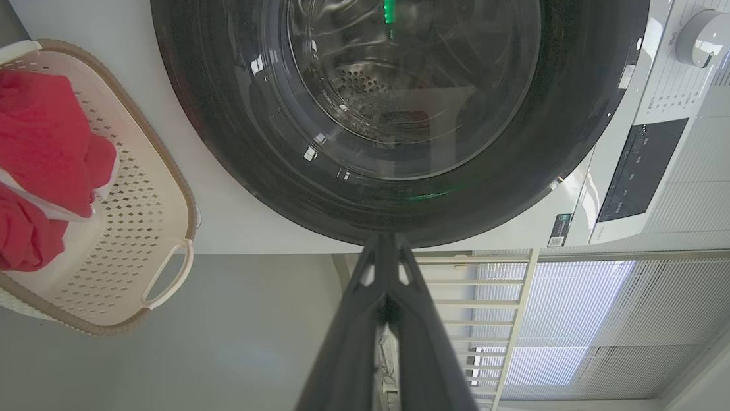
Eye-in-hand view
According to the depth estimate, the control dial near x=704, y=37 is 12.0 in from the camera.
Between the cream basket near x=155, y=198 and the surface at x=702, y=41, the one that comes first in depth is the surface at x=702, y=41.
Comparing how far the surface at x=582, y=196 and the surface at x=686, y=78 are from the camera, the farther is the surface at x=582, y=196.
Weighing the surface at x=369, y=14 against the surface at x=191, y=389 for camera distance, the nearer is the surface at x=369, y=14.
